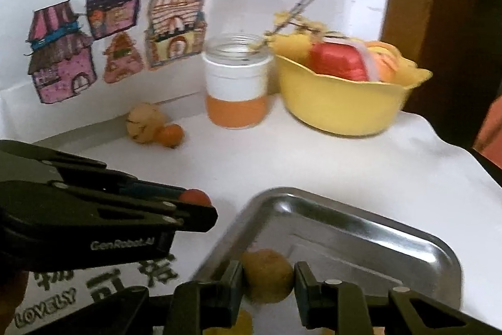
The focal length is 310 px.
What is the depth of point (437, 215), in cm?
31.3
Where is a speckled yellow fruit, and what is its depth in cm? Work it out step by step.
Position in the image: (268, 271)
Edges: (265, 249), (272, 303)
Size in the image = √((272 − 265)² + (303 − 249)²) = 54 px
Physical size ≈ 2.5 cm
Depth = focal length × physical size / size in the image = 310 × 2.5 / 54 = 14.4 cm
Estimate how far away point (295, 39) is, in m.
0.438
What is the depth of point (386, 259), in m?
0.262
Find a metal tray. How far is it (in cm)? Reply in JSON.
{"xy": [344, 243], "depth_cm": 27.5}
